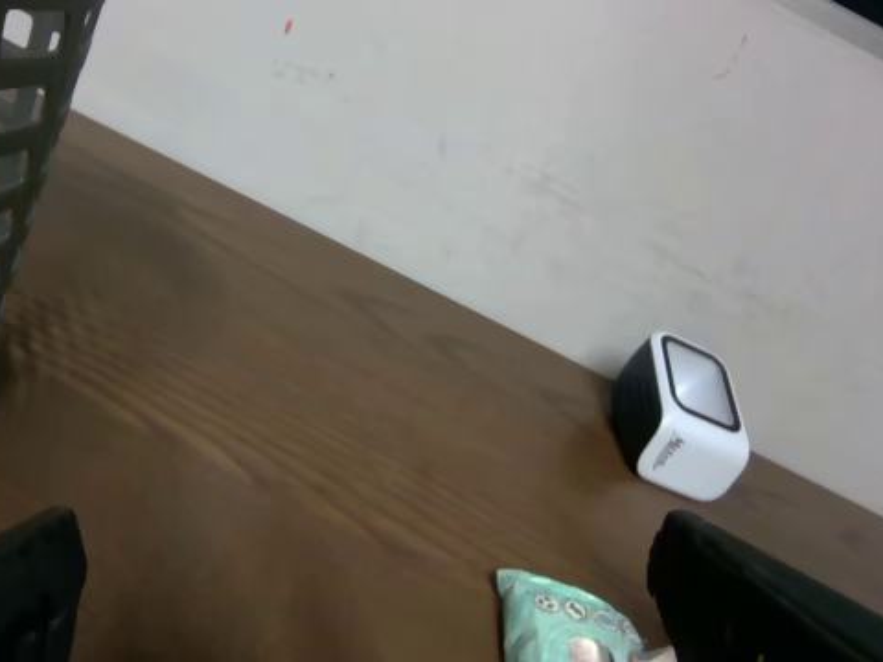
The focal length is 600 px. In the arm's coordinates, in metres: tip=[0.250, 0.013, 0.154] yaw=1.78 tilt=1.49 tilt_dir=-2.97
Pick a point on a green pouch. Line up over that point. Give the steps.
Green pouch: at (561, 624)
Where the gripper would land: below the picture
Offset right in the picture ≈ 0.168 m
Offset up in the picture ≈ 0.109 m
Picture right, in the arm's axes = (cos(yaw), sin(yaw)) = (cos(1.78), sin(1.78)) = (-0.208, 0.978)
Picture up, in the arm's axes = (-sin(yaw), cos(yaw)) = (-0.978, -0.208)
Move = offset right * picture right + offset up * picture up = 0.168 * (-0.208, 0.978) + 0.109 * (-0.978, -0.208) = (-0.142, 0.142) m
Target = tip + move = (0.250, 0.013) + (-0.142, 0.142) = (0.108, 0.155) m
Distance to move = sqrt((-0.142)^2 + 0.142^2) = 0.201 m
Lined up to begin with (within 0.02 m)? 0.201 >= 0.02, so no
